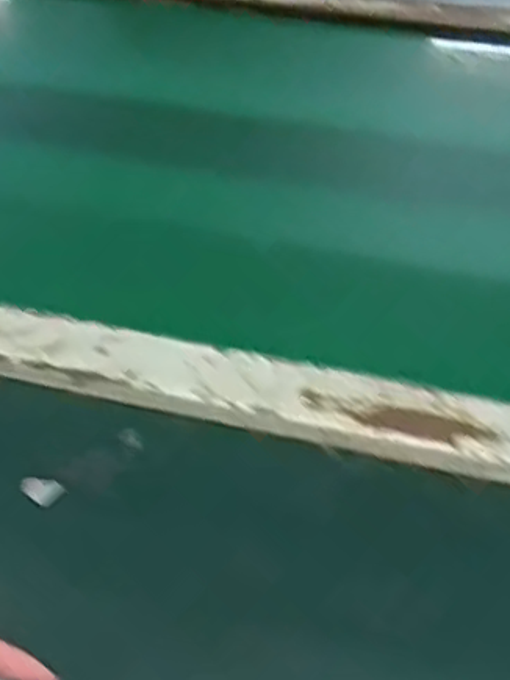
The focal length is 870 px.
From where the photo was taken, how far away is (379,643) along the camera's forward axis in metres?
0.519

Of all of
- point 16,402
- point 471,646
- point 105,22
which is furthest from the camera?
point 105,22

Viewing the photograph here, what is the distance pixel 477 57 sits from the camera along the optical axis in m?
0.679

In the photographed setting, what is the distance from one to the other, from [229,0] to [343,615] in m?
0.521

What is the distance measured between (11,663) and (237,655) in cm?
21.5

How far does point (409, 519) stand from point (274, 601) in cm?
9.5

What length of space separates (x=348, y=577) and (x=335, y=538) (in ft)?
0.079

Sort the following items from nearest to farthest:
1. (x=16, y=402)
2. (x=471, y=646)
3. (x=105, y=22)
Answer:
(x=16, y=402) < (x=471, y=646) < (x=105, y=22)

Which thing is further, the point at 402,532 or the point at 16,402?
the point at 402,532

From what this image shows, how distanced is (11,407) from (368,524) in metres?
0.227

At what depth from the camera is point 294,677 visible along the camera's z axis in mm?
517

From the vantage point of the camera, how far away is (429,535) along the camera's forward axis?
0.528 metres

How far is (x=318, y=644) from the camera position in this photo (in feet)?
1.710

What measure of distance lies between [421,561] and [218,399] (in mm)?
170

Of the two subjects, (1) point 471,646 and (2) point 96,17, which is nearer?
(1) point 471,646

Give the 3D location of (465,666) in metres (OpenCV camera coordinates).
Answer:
(0.119, 0.186, 0.503)

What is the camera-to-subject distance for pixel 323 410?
0.460 meters

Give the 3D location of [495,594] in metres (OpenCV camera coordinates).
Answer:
(0.138, 0.148, 0.512)

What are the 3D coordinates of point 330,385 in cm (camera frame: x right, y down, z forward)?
(4.0, 2.4, 46.9)

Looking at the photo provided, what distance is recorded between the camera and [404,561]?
529 millimetres

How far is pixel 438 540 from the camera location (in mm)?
527

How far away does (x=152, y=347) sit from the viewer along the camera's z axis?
1.593 ft

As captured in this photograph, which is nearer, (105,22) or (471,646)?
(471,646)
